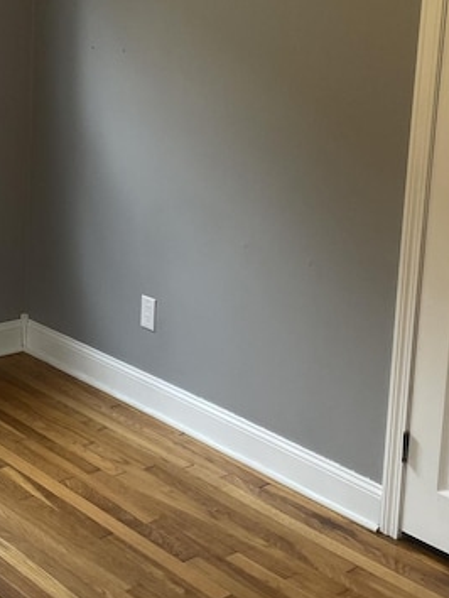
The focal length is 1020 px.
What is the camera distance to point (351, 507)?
336 cm

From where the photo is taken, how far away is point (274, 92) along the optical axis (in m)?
3.29

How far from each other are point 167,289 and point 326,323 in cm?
75

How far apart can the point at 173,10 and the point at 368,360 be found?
4.57 feet

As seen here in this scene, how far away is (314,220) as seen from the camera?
10.7ft

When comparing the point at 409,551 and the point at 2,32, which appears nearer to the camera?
the point at 409,551

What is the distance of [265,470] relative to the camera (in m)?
3.61

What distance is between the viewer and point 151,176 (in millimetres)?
3800

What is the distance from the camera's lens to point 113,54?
383 centimetres

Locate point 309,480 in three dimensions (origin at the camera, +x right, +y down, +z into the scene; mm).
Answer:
(270, 582, 3472)

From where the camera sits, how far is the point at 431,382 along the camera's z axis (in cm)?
308

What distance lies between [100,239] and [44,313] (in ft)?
1.75

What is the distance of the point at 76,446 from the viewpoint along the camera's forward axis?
12.0 feet

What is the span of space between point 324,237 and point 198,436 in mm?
976

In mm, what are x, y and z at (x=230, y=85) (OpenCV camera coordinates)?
(21, -722, 3429)

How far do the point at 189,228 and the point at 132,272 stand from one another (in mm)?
377

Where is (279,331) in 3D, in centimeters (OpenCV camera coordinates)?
(18, 10, 346)

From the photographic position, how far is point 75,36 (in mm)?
3979

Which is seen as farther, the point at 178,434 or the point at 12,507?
the point at 178,434

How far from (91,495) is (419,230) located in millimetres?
1326

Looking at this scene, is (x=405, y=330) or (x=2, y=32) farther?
(x=2, y=32)
